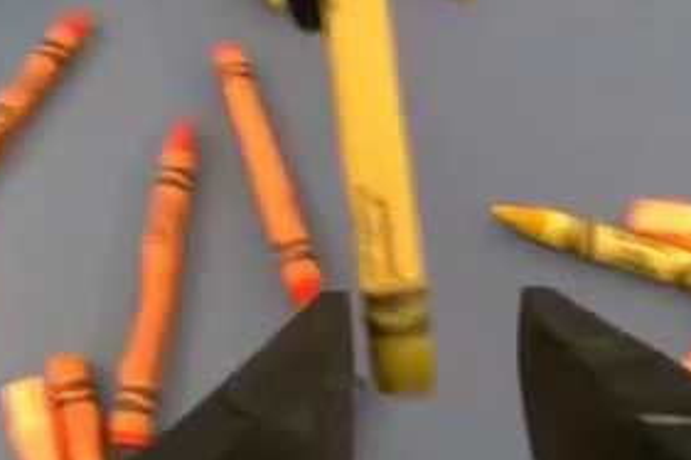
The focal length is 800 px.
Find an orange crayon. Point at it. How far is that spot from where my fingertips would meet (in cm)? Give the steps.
Where the fingertips would meet: at (433, 335), depth ≈ 10.9 cm
Orange crayon: at (143, 397), depth ≈ 19.4 cm
Ahead = object depth - fingertip depth = 19.4 - 10.9 = 8.5 cm
Right of the fingertips ≈ -6.2 cm
Down from the fingertips ≈ 3.0 cm
Distance = sqrt(ahead^2 + right^2 + down^2) = sqrt(8.5^2 + (-6.2)^2 + 3.0^2) = 10.9 cm
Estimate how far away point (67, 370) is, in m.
0.199
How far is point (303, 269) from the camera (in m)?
0.201
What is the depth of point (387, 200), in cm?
10.4
